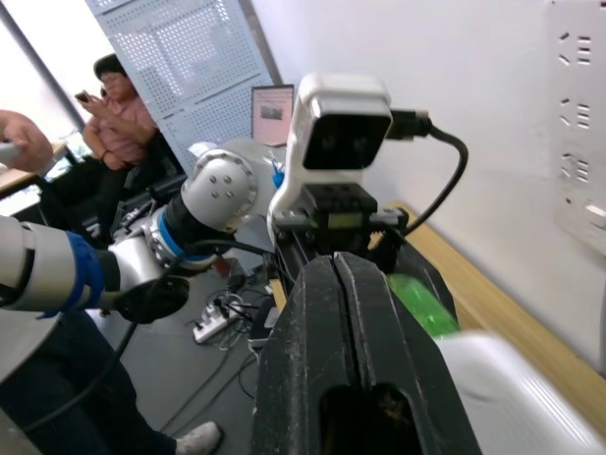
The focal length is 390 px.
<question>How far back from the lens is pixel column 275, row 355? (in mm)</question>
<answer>66 millimetres.</answer>
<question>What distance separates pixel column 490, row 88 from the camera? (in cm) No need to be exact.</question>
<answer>36 centimetres.</answer>
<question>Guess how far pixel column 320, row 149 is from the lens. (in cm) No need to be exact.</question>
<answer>20 centimetres.</answer>
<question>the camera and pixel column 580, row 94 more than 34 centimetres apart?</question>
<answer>No.</answer>
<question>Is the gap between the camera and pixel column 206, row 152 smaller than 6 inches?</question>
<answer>No.</answer>
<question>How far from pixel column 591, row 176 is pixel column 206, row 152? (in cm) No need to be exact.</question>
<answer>28 centimetres.</answer>
